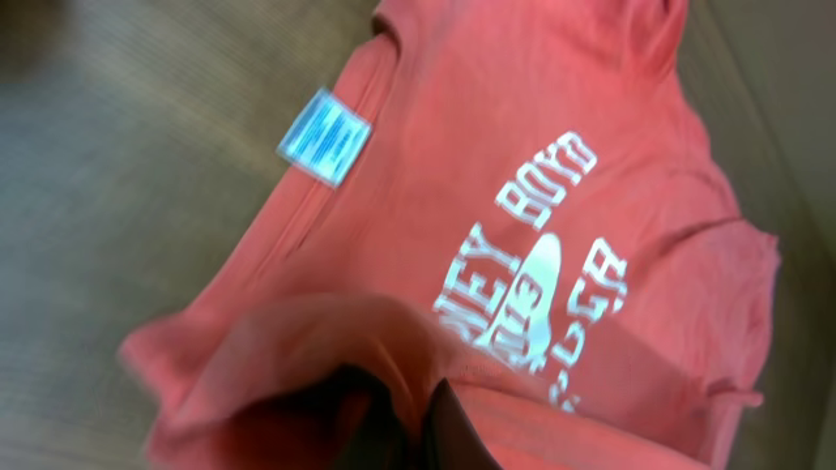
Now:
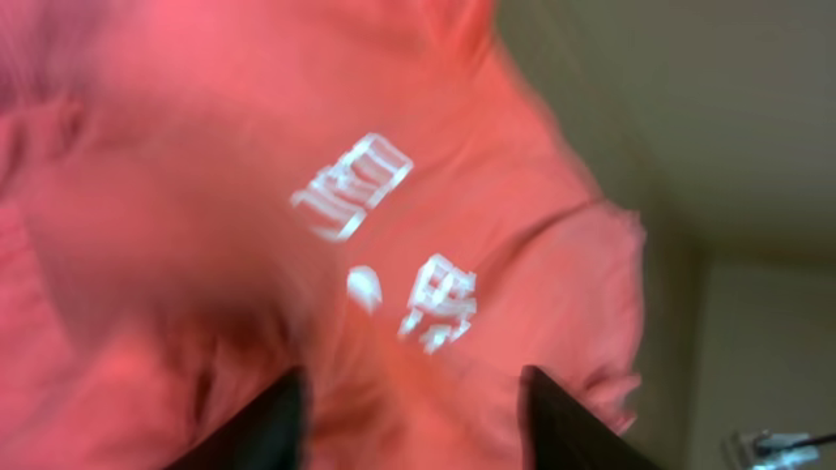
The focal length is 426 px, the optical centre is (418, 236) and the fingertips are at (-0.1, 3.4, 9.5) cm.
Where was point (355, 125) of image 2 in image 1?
[562, 123]
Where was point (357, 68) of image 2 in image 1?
[570, 78]
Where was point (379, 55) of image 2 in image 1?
[587, 68]
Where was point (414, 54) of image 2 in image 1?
[616, 68]
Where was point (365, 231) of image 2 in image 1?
[561, 204]
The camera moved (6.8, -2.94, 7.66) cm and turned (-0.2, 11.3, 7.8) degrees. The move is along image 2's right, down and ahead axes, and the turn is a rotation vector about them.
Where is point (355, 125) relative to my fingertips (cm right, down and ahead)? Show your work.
In image 1: (562, 123)
Lens distortion: small
With the camera's turn undone = (562, 123) rotated by (0.2, -11.3, -7.8) degrees = (458, 114)
Shift in x = 458 - 355 = 103 px
Pixels from centre = 458 - 418 = 40 px
Depth = (focal length * move right - pixels from centre * move ahead) / shift = (426 * 6.8 - 40 * 7.66) / 103 = (2896.8 - 306.4) / 103 = 2590.4 / 103 = 25.1 cm
Right of the camera = (x - centre x) * depth / focal length = (355 - 418) * 25.1 / 426 = -3.7 cm
Down from the camera = (y - centre y) * depth / focal length = (125 - 236) * 25.1 / 426 = -6.5 cm
Offset = (right, down, depth) - fingertips = (-3.7, -6.5, 25.1) - (-0.1, 3.4, 9.5) = (-3.6, -9.9, 15.6) cm
If I closed now, would that point be between the fingertips? no
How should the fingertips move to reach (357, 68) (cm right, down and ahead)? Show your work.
In image 1: (570, 78)
Lens distortion: small
With the camera's turn undone = (570, 78) rotated by (0.2, -11.3, -7.8) degrees = (459, 70)
Shift in x = 459 - 357 = 102 px
Pixels from centre = 459 - 418 = 41 px
Depth = (focal length * move right - pixels from centre * move ahead) / shift = (426 * 6.8 - 41 * 7.66) / 102 = (2896.8 - 314.06) / 102 = 2582.74 / 102 = 25.3 cm
Right of the camera = (x - centre x) * depth / focal length = (357 - 418) * 25.3 / 426 = -3.6 cm
Down from the camera = (y - centre y) * depth / focal length = (68 - 236) * 25.3 / 426 = -10.0 cm
Offset = (right, down, depth) - fingertips = (-3.6, -10.0, 25.3) - (-0.1, 3.4, 9.5) = (-3.5, -13.4, 15.8) cm
If I closed now, would that point be between the fingertips? no
